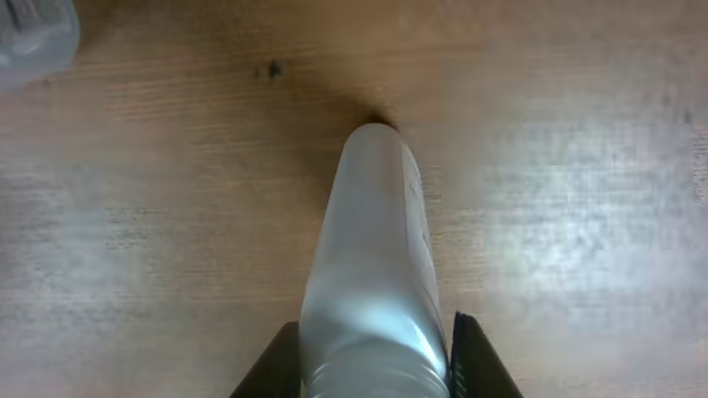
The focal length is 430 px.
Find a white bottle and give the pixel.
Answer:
(371,244)

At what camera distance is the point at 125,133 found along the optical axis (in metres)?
0.168

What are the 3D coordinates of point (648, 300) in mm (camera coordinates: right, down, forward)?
(137, 47, 197)

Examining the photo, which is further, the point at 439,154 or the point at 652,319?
the point at 652,319

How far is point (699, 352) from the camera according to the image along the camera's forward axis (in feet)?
0.695

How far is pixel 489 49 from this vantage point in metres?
0.148

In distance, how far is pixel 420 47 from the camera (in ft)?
0.487

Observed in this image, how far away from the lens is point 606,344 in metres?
0.212

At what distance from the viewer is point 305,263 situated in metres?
0.194

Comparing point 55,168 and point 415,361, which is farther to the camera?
point 55,168

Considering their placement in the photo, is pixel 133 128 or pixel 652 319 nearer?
pixel 133 128

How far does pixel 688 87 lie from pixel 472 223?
3.62 inches

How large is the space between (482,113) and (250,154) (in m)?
0.091

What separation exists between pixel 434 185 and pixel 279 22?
8.5 centimetres

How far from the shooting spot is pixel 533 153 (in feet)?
0.543

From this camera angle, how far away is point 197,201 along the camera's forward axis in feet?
0.594

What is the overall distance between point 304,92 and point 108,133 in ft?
0.266

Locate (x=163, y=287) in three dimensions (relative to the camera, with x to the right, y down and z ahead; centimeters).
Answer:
(-9.1, 4.2, 20.4)
